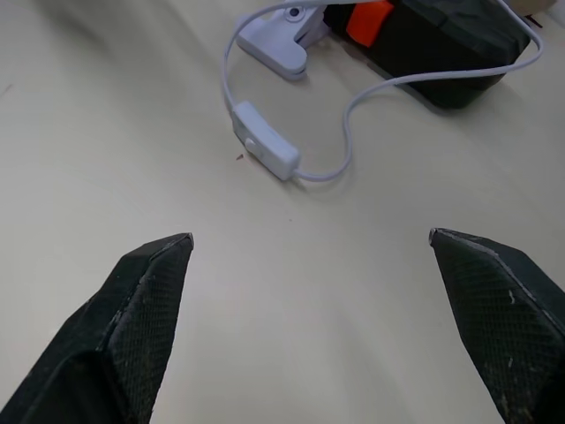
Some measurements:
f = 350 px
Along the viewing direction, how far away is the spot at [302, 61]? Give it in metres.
0.292 m

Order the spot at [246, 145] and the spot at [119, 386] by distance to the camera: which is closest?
the spot at [119, 386]

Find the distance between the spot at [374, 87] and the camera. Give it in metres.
0.323 m

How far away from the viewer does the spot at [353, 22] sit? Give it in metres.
0.321 m

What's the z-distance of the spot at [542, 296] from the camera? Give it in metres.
0.063 m

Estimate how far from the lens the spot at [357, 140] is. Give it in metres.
0.284 m

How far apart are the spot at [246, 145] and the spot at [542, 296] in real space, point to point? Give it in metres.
0.203 m

